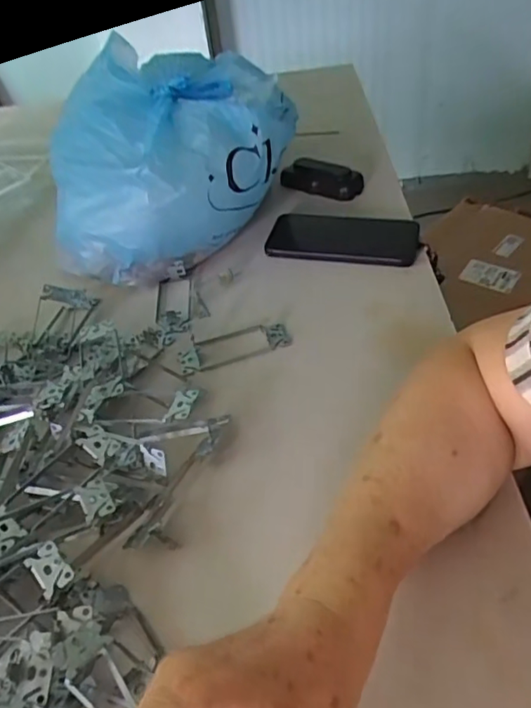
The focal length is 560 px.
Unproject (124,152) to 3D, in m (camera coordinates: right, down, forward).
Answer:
(-0.146, -0.210, 0.582)

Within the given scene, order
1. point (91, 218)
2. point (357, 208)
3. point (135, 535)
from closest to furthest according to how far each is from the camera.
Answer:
point (135, 535) → point (91, 218) → point (357, 208)

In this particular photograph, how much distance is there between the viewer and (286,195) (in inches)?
30.05

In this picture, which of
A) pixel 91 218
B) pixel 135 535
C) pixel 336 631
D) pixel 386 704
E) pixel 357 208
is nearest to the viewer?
pixel 336 631

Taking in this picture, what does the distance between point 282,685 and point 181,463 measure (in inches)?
9.13

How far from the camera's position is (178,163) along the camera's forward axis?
0.55 m

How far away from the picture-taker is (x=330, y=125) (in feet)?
3.87

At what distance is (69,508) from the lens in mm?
414

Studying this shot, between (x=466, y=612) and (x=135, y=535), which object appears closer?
(x=466, y=612)

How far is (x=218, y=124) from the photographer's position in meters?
0.56

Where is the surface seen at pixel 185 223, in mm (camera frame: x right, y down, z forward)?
(-84, -136, 587)

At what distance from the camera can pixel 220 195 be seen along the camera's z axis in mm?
570

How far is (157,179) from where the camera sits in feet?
1.78

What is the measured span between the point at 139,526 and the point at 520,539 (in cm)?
25.8

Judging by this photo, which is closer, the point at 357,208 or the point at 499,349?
the point at 499,349

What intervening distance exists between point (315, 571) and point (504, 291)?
38.22 inches

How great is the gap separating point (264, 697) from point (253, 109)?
20.90 inches

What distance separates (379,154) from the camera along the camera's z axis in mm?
887

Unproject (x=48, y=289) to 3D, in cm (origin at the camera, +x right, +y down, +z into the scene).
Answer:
(-22.4, -6.6, 57.7)

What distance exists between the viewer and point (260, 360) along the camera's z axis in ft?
1.72

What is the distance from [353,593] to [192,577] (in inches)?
5.80

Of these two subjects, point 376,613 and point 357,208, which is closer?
point 376,613

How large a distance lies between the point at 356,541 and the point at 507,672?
0.399 ft
